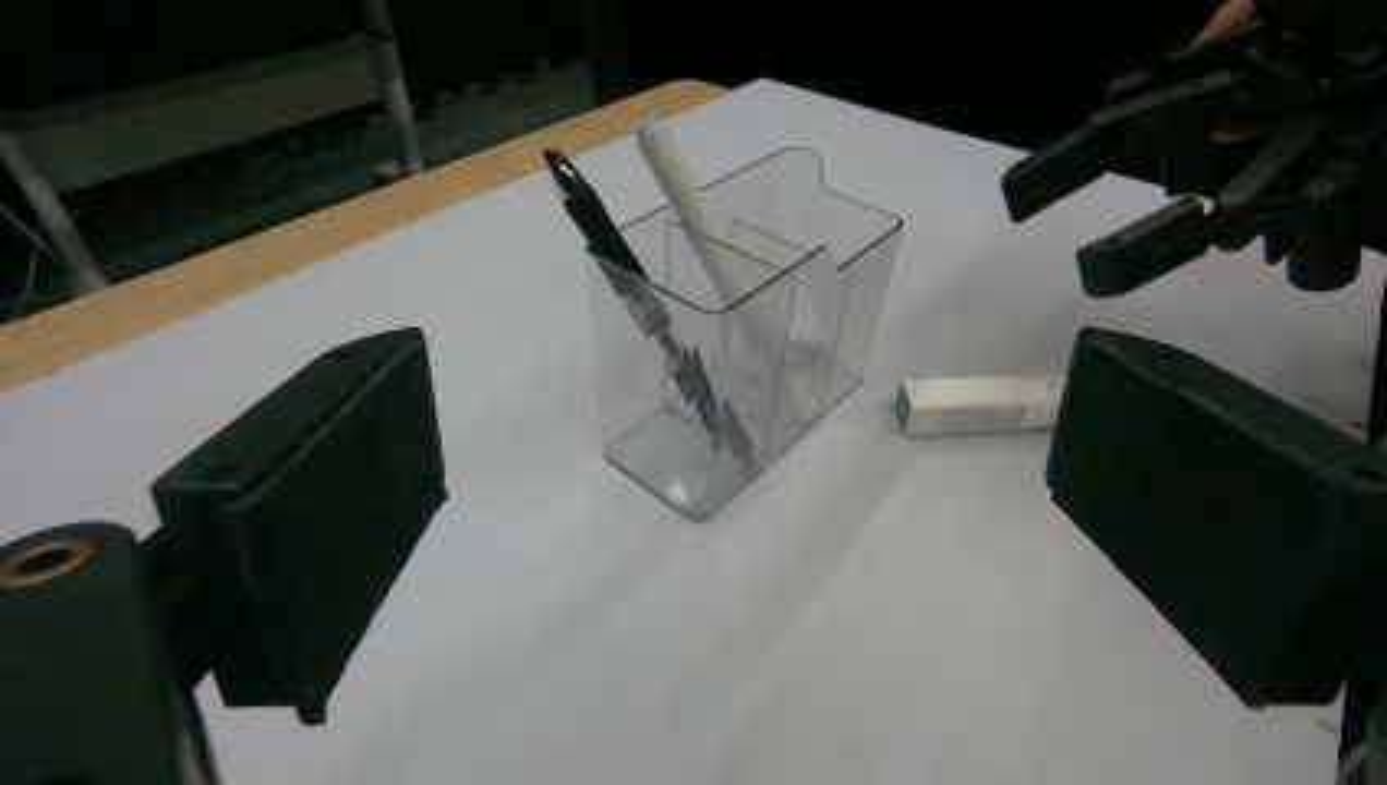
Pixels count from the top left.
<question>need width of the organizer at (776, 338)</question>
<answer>5.8 in</answer>
